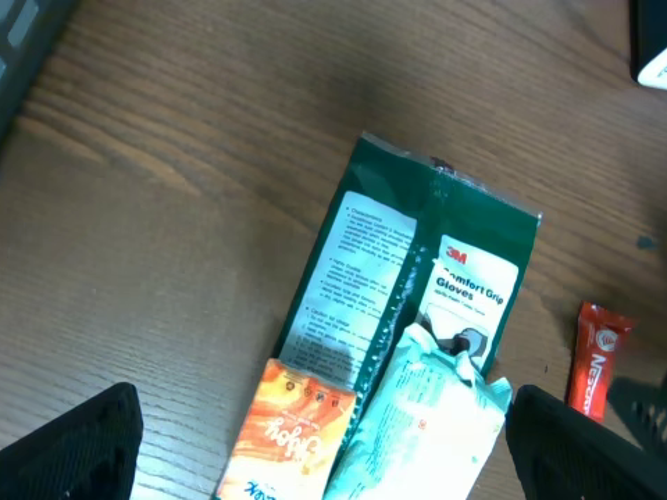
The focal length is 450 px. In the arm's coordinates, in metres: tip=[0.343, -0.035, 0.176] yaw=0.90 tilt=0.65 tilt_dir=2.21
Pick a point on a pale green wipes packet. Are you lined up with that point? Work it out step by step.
Pale green wipes packet: at (431, 425)
Going straight down, the gripper lands at: (259, 355)
Offset right in the picture ≈ 0.092 m
Offset up in the picture ≈ -0.036 m
Picture right, in the arm's axes = (cos(yaw), sin(yaw)) = (cos(0.90), sin(0.90)) = (0.622, 0.783)
Picture up, in the arm's axes = (-sin(yaw), cos(yaw)) = (-0.783, 0.622)
Move = offset right · picture right + offset up · picture up = 0.092 · (0.622, 0.783) + (-0.036) · (-0.783, 0.622) = (0.085, 0.050) m
Goal = tip + move = (0.343, -0.035) + (0.085, 0.050) = (0.428, 0.015) m
Distance to move = √(0.085² + 0.050²) = 0.099 m
Lined up (within 0.02 m)? 0.099 ≥ 0.02, so no
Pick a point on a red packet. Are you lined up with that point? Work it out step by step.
Red packet: at (603, 327)
Going straight down, the gripper lands at: (259, 355)
Offset right in the picture ≈ 0.231 m
Offset up in the picture ≈ 0.020 m
Picture right, in the arm's axes = (cos(yaw), sin(yaw)) = (cos(0.90), sin(0.90)) = (0.622, 0.783)
Picture up, in the arm's axes = (-sin(yaw), cos(yaw)) = (-0.783, 0.622)
Move = offset right · picture right + offset up · picture up = 0.231 · (0.622, 0.783) + 0.020 · (-0.783, 0.622) = (0.128, 0.193) m
Goal = tip + move = (0.343, -0.035) + (0.128, 0.193) = (0.471, 0.158) m
Distance to move = √(0.128² + 0.193²) = 0.232 m
Lined up (within 0.02 m)? 0.232 ≥ 0.02, so no
